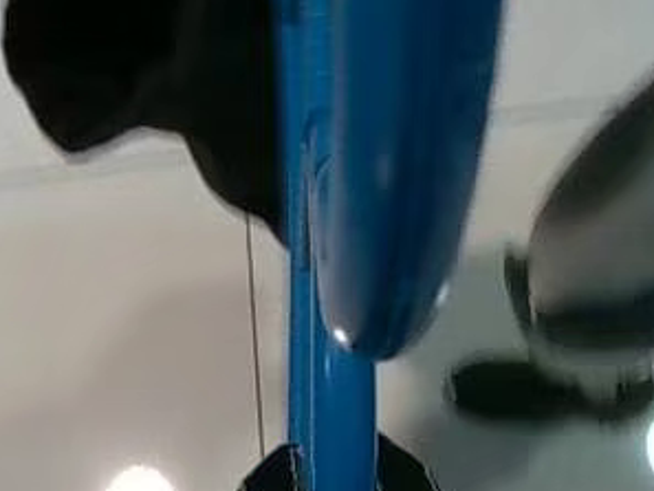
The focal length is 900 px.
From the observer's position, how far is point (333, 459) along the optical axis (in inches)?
3.25

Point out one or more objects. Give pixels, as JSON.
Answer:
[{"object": "hanger", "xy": [377, 133]}]

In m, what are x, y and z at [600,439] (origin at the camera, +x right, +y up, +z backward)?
(0.242, -0.174, -0.801)

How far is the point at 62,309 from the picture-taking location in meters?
0.862

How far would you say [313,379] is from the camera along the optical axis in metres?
0.086

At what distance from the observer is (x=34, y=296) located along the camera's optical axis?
0.869 metres

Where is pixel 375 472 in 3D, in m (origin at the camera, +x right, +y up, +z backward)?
(0.004, -0.022, -0.084)

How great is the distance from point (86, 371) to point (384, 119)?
2.692 feet

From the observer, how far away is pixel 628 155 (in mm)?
431

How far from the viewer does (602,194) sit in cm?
45.6

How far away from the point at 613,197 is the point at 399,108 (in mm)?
412

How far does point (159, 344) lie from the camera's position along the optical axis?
33.17 inches

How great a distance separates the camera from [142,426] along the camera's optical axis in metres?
0.811
